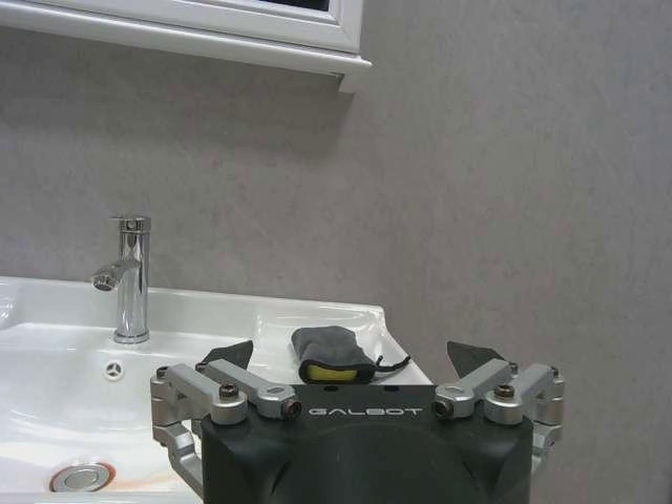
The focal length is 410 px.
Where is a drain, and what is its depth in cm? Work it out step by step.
Pixel: (82, 477)
Edge pixels: (53, 477), (112, 477)
Size in pixels = 112 - 53 = 59 px
True size ≈ 6.8 cm
Depth = focal length × true size / size in pixels = 410 × 6.8 / 59 = 47.3 cm
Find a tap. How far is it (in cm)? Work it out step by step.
Pixel: (129, 322)
Edge pixels: (119, 342), (121, 216)
Size in pixels = √((121 - 119)² + (342 - 216)²) = 126 px
True size ≈ 19.2 cm
Depth = focal length × true size / size in pixels = 410 × 19.2 / 126 = 62.5 cm
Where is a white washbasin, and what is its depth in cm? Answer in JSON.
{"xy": [70, 412], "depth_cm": 55.8}
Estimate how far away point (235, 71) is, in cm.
67.8
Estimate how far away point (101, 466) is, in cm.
51.6
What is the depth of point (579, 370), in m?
0.813
